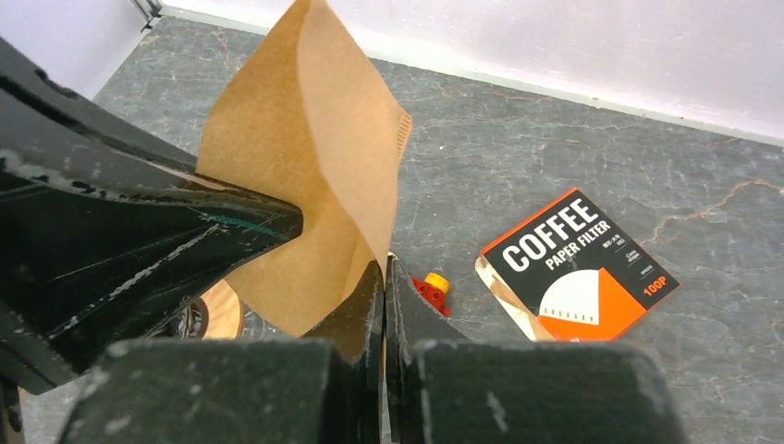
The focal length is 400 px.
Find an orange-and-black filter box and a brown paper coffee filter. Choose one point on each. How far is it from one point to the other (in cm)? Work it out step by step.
Orange-and-black filter box: at (572, 277), depth ≈ 38.2 cm
Brown paper coffee filter: at (309, 124), depth ≈ 11.2 cm
Gap in the image plane ≈ 21.4 cm
Depth gap = 38.2 − 11.2 = 27.0 cm
Distance = √(gap in the image plane² + depth gap²) = √(21.4² + 27.0²) = 34.5 cm
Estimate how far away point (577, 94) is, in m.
0.536
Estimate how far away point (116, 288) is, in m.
0.106
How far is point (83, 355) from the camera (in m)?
0.104
